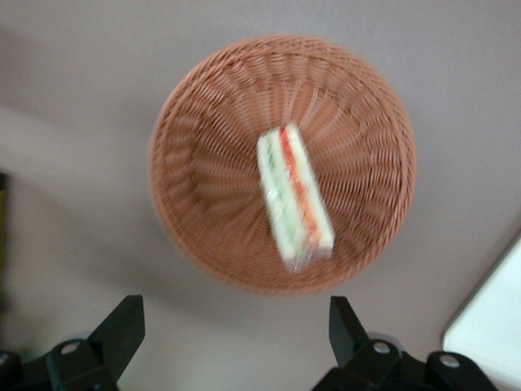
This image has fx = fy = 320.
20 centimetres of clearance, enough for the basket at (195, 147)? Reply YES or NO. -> NO
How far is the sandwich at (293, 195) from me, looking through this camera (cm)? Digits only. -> 30.8
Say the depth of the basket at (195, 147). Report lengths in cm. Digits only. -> 38.8
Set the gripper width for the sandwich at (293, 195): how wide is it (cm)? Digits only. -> 5.4
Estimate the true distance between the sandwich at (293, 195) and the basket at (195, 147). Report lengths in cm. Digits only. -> 15.1
